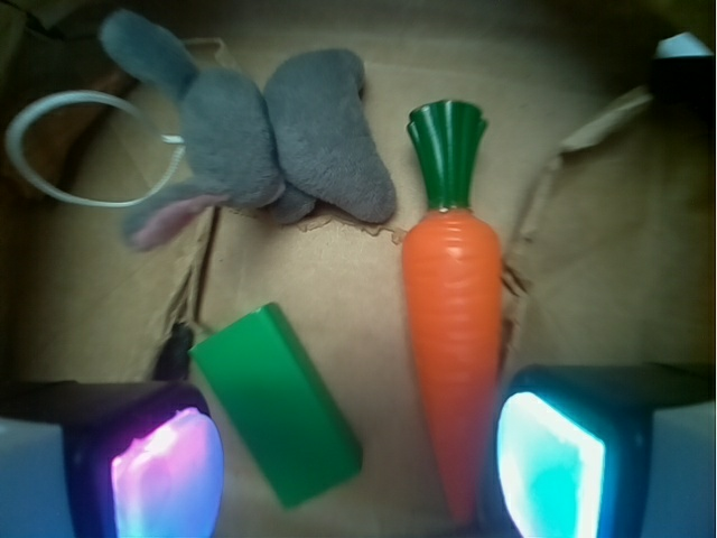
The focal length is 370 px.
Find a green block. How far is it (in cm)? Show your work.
Position in the image: (277, 405)
Edges: (230, 324), (328, 489)
Apparent size = √((328 − 230)² + (489 − 324)²) = 192 px
Physical size ≈ 6.1 cm
Distance from the camera = focal length × physical size ÷ apparent size = 370 × 6.1 ÷ 192 = 11.8 cm
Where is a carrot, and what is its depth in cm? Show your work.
Position in the image: (452, 324)
Edges: (407, 312), (501, 308)
Apparent size = √((501 − 407)² + (312 − 308)²) = 94 px
Physical size ≈ 2.7 cm
Distance from the camera = focal length × physical size ÷ apparent size = 370 × 2.7 ÷ 94 = 10.6 cm
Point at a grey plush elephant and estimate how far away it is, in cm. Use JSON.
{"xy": [270, 145], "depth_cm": 9.8}
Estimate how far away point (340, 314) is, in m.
0.13
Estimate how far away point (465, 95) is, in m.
0.13
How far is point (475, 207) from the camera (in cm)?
12.7
